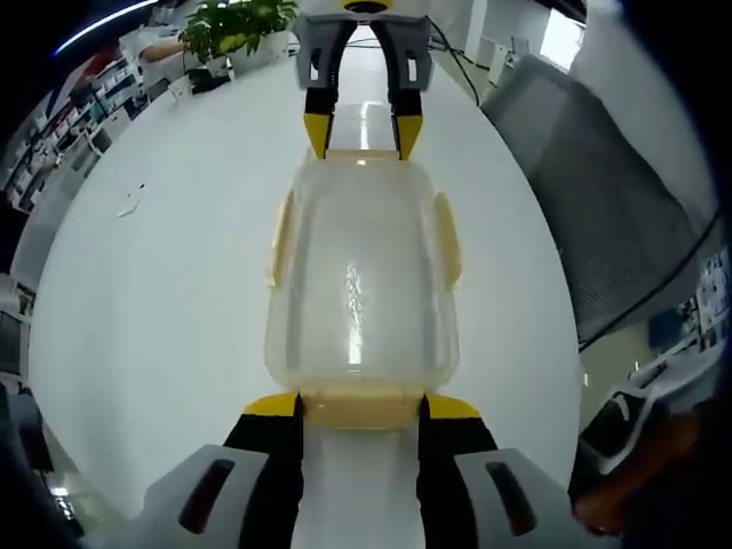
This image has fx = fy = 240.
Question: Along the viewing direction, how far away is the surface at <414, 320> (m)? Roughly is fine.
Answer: 0.13 meters

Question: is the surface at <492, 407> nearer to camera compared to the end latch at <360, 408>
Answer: no

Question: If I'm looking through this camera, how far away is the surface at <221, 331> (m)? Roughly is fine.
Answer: 0.17 meters

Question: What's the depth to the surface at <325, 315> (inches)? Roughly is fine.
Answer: 5 inches

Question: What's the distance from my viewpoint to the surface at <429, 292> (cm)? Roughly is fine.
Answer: 14 centimeters

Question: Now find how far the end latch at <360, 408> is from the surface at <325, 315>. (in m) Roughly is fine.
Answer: 0.06 meters

